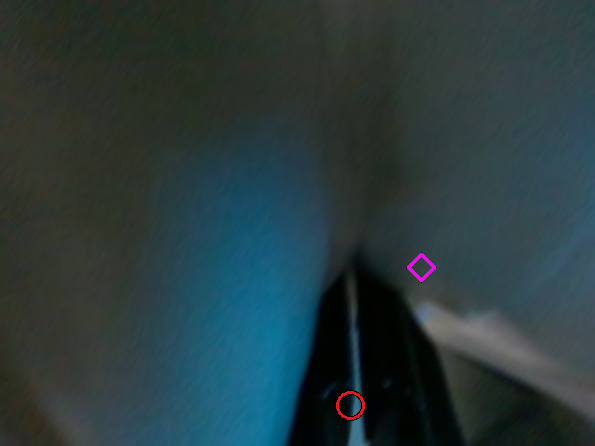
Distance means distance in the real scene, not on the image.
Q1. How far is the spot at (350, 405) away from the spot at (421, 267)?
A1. Estimated: 0.032 metres.

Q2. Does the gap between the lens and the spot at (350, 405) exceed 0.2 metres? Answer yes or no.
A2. No.

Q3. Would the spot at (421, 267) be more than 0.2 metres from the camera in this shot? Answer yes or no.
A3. No.

